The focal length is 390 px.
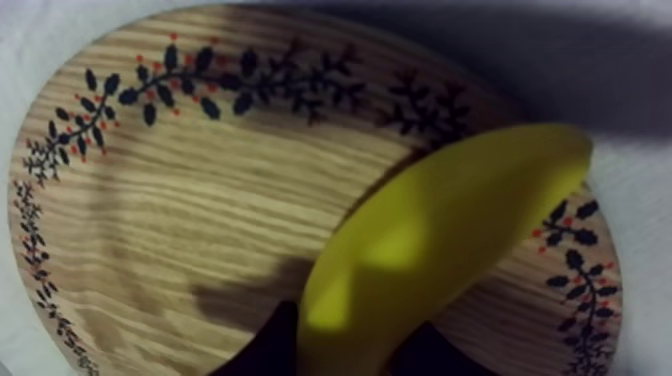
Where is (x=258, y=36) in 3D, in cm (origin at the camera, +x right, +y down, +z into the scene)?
(-2.1, -4.3, 10.0)

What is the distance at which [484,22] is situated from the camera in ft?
0.32

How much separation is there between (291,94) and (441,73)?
42 mm

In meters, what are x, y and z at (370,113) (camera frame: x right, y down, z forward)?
(0.009, -0.021, 0.105)

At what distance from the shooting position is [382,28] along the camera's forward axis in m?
0.10

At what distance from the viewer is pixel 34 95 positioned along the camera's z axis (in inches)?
5.36

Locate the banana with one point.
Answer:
(441,241)

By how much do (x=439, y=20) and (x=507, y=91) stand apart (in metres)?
0.03

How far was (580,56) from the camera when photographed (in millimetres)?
94

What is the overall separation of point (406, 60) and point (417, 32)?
0.043ft

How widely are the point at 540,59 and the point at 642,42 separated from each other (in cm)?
3.9

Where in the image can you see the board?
(180, 220)

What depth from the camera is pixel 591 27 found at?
89 millimetres

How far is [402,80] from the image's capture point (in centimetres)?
9.9

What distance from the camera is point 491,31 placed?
0.10m

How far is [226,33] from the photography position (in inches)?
3.97
